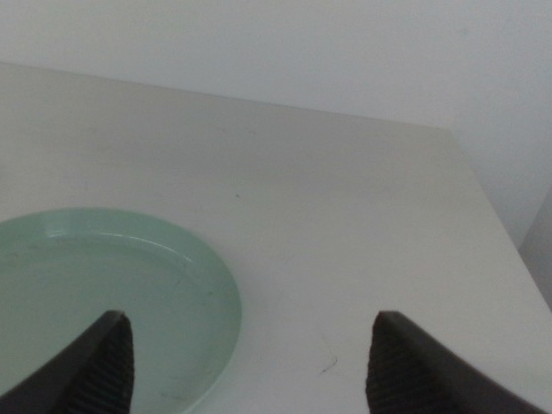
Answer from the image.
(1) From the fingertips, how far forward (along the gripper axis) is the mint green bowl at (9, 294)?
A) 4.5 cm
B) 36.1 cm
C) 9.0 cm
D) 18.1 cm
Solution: D) 18.1 cm
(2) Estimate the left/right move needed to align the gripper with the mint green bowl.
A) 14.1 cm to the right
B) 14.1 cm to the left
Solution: B) 14.1 cm to the left
